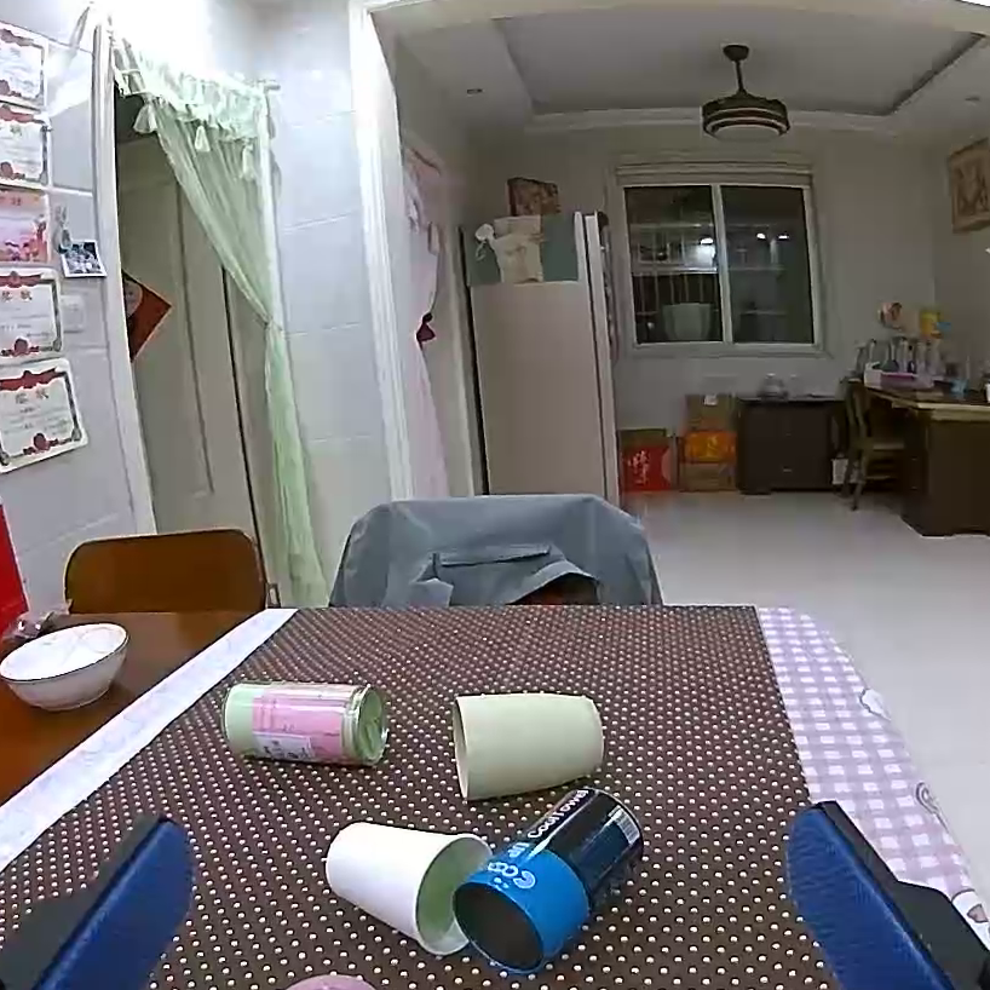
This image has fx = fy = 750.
Counting the blue cup seen at <547, 879> and the white cup seen at <395, 885>, how many lie further left in the image than the white cup seen at <395, 885>: none or one?
None.
If this photo were flipped vertically, top to bottom, would the blue cup seen at <547, 879> be on the left or right side of the white cup seen at <395, 885>?
Right.
